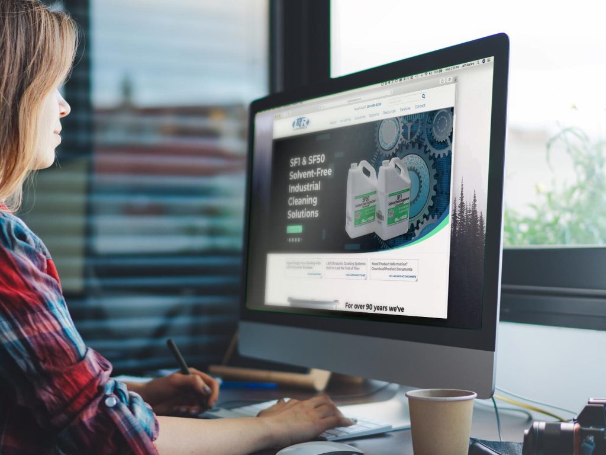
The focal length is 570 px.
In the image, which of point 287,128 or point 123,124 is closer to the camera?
point 287,128

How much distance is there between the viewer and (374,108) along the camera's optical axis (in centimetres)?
93

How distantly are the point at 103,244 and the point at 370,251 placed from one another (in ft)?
3.08

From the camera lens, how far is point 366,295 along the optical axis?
2.95 feet

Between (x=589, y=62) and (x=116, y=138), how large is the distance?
1173mm

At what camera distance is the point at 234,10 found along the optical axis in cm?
174

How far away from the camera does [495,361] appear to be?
2.42 ft

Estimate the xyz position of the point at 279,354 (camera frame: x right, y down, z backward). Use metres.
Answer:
(-0.04, 0.23, -1.05)

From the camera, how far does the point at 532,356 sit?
112cm

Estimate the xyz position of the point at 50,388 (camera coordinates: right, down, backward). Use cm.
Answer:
(-28, 18, -63)

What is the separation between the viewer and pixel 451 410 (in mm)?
655

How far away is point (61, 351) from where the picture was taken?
640 millimetres

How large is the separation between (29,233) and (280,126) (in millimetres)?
537

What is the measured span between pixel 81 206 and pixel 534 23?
3.92ft

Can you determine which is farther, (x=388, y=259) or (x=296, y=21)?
(x=296, y=21)

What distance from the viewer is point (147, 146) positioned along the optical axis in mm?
1619

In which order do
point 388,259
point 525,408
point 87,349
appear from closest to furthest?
1. point 87,349
2. point 388,259
3. point 525,408

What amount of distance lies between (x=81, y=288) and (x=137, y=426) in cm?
97

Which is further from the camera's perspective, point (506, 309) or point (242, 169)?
point (242, 169)

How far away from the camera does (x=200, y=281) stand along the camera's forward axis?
5.46ft

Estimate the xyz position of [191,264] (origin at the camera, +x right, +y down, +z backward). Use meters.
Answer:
(-0.32, 0.11, -1.66)

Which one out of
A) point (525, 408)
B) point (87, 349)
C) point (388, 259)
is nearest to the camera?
point (87, 349)

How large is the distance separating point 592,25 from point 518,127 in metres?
0.22
